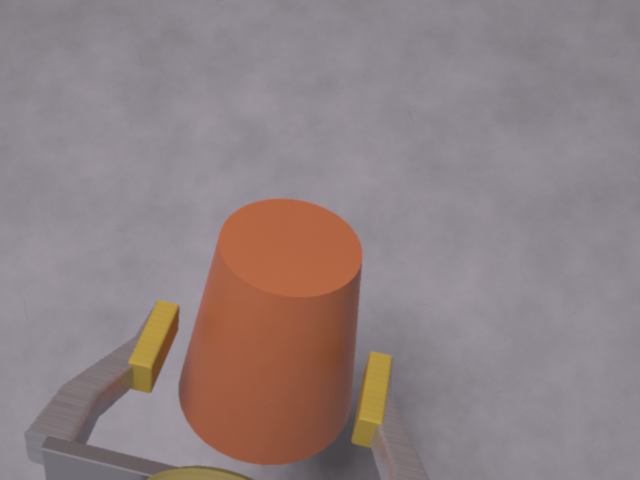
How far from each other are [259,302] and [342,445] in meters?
0.298

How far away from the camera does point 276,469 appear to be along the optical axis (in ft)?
1.814

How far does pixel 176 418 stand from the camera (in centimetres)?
57.1

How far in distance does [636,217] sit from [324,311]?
1.366 ft

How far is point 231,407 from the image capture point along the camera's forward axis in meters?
0.321

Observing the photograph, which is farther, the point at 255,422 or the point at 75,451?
the point at 255,422

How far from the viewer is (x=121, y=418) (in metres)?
0.573

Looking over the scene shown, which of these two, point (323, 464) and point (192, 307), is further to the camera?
point (192, 307)

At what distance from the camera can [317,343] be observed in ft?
0.992

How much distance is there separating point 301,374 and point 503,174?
1.271ft

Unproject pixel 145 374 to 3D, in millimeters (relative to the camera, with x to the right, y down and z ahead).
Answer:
(-66, 51, 302)

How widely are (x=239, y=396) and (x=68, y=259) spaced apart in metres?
0.358

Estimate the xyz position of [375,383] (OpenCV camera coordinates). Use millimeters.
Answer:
(22, 56, 309)

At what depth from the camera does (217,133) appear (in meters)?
0.675

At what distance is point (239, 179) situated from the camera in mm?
655

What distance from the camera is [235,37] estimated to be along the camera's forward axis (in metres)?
0.719

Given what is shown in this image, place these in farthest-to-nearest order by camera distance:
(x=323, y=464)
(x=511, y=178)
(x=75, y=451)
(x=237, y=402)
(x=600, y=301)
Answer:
(x=511, y=178) → (x=600, y=301) → (x=323, y=464) → (x=237, y=402) → (x=75, y=451)
